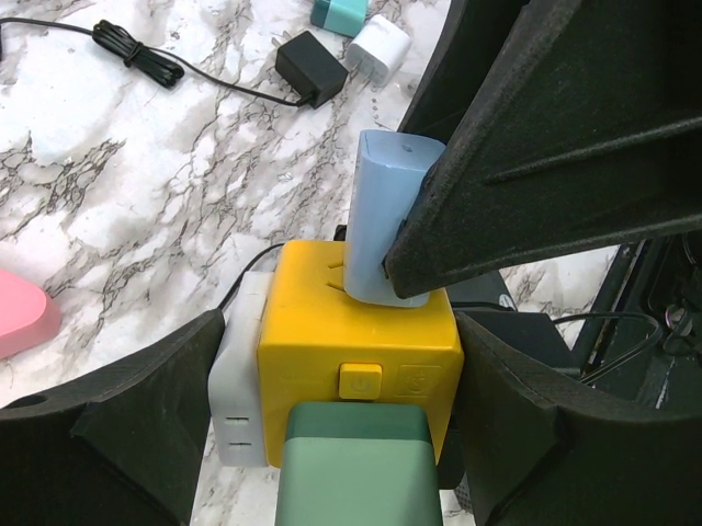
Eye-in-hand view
Q: From the camera's point of view, which is nearer: the pink power strip at 30,318 or the white adapter at 376,52?
A: pink power strip
Q: Tell me if the white adapter at 376,52 would slide into a 17 millimetres opening without touching the sides. (Y/N)
A: N
Q: how far the white adapter at 376,52 from the pink power strip at 30,318
Give it in mm. Leave out the unit.
A: 311
Q: How far back from the lens is the teal plug at 342,16, in mm? Leave out the unit.
A: 364
